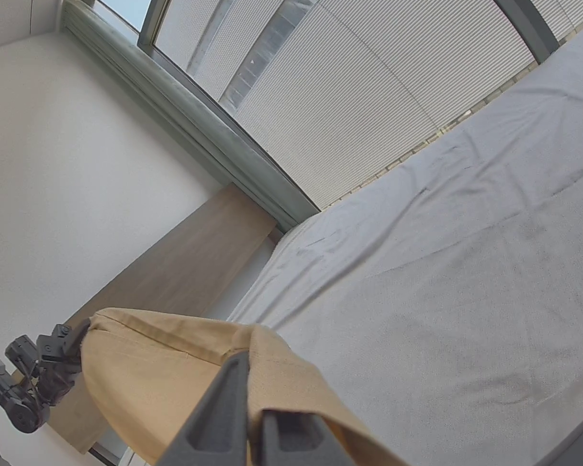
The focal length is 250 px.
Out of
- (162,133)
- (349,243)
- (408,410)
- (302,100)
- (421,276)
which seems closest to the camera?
(408,410)

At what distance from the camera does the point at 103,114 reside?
117.0cm

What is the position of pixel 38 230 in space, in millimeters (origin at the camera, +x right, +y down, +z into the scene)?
(-1102, -1, 747)

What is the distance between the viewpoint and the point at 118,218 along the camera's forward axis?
102.6 centimetres

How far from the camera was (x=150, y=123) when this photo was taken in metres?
1.370

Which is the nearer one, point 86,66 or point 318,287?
point 318,287

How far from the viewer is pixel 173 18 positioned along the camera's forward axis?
1.121m

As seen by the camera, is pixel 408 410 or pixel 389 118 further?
pixel 389 118

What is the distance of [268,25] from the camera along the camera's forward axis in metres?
1.000

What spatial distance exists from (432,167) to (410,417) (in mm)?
727

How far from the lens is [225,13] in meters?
1.020

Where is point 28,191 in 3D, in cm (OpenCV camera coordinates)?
(-122.6, -19.3, 76.5)

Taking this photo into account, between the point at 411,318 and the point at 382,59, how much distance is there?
105.5 centimetres

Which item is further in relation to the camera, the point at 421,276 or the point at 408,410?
the point at 421,276

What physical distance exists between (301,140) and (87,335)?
1.282 m

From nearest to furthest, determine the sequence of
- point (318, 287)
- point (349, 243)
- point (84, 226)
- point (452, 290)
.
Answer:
1. point (452, 290)
2. point (318, 287)
3. point (349, 243)
4. point (84, 226)

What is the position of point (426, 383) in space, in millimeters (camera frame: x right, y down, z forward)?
(186, 200, 288)

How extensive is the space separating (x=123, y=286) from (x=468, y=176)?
1242mm

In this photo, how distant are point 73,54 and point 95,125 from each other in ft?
2.777

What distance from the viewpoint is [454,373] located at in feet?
0.888

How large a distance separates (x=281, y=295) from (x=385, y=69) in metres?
1.044

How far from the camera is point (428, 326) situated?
361 mm

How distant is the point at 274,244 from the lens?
157.6 centimetres
